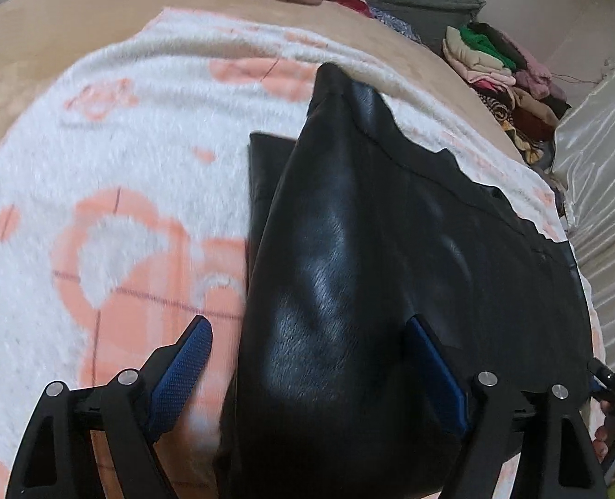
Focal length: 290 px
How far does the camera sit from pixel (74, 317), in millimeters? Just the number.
89

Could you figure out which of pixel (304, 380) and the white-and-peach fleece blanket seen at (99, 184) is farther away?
white-and-peach fleece blanket seen at (99, 184)

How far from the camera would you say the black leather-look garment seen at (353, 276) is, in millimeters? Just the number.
114

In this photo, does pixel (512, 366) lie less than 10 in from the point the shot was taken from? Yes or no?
yes

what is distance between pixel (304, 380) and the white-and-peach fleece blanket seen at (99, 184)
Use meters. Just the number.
0.137

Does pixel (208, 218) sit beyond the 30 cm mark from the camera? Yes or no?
no

